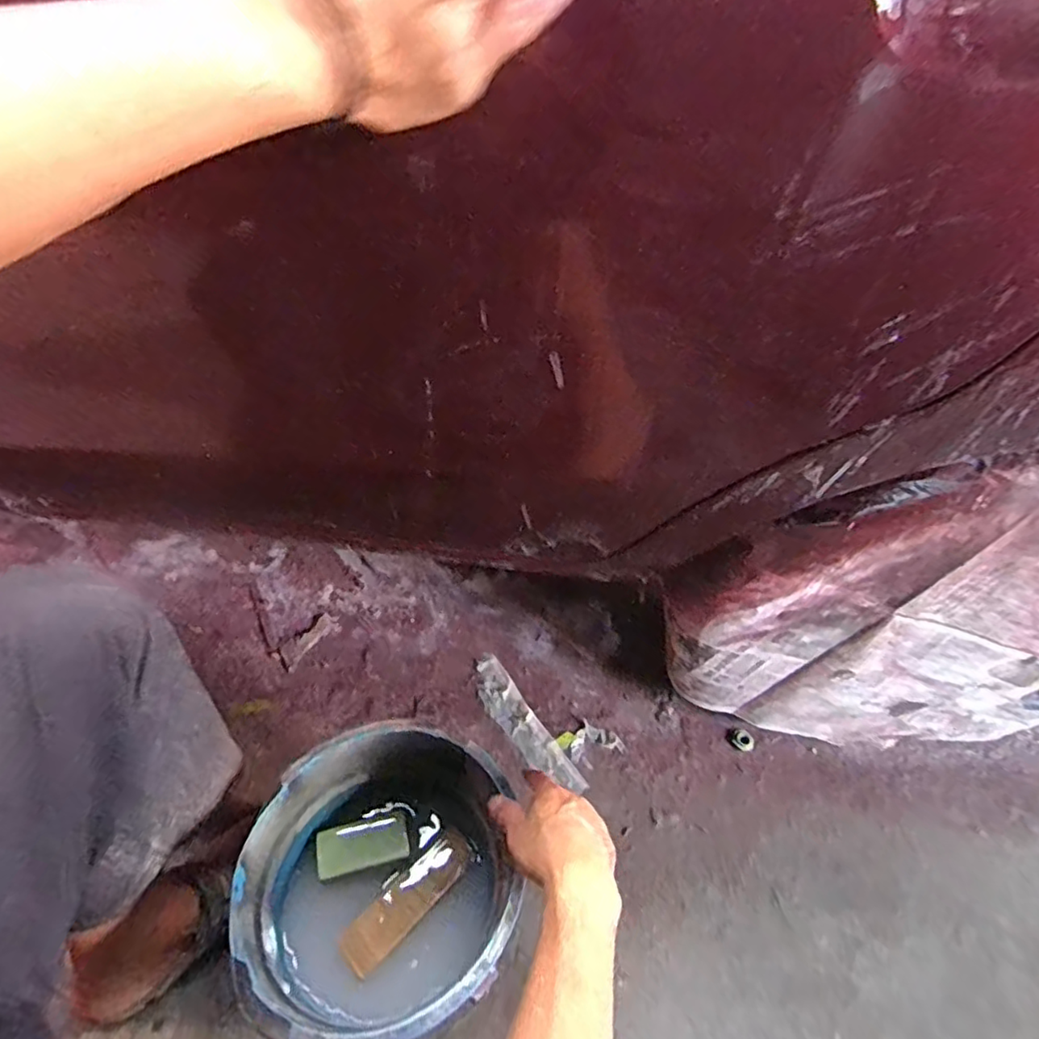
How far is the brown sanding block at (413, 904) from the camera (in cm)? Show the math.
Edge pixels: (462, 838), (346, 965)
Physical span ≈ 18.8 cm
Span in pixels = sqrt((462 - 346)^2 + (965 - 838)^2) = 172 px
Focal length ≈ 600 px
Depth = focal length * physical span / span in pixels = 600 * 18.8 / 172 = 65.6 cm
